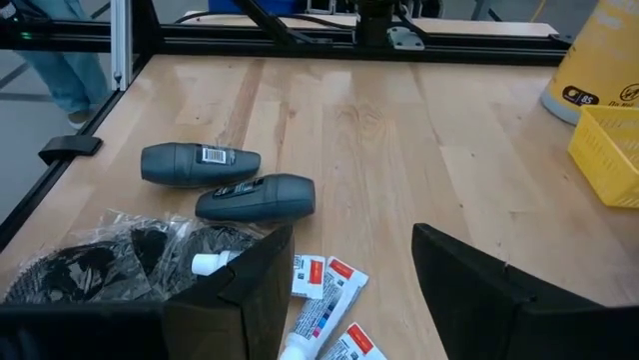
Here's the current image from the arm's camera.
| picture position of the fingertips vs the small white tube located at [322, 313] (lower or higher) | Higher |
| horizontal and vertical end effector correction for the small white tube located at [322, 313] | Left 0.9cm / down 11.8cm |
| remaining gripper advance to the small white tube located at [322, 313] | 9.3cm |
